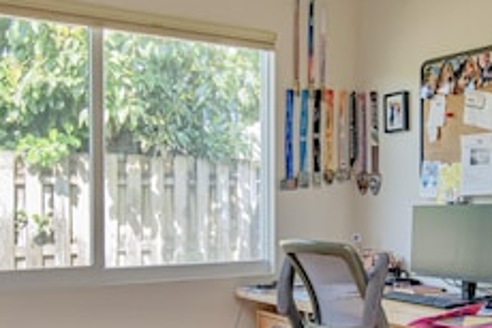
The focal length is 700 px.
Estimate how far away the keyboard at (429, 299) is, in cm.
287.7
